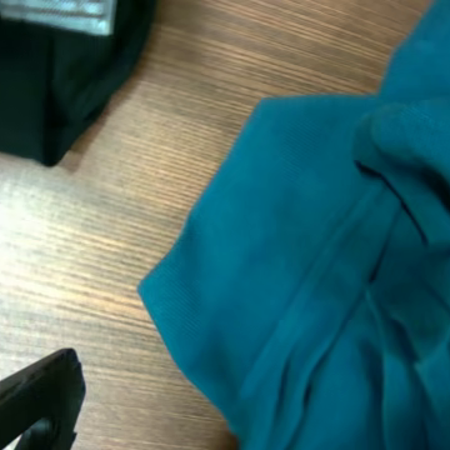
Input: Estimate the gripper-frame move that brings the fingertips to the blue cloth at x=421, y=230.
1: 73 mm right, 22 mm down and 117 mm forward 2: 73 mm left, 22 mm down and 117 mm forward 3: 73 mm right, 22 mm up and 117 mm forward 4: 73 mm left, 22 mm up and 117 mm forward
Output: 1: 73 mm right, 22 mm down and 117 mm forward
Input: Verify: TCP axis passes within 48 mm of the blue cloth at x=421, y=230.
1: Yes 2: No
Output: 2: No
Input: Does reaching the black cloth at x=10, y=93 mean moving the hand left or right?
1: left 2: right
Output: 1: left
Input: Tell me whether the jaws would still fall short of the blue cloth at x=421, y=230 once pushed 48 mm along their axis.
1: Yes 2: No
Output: 1: Yes
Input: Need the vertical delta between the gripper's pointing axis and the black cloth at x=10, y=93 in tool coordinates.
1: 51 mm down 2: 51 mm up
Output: 2: 51 mm up
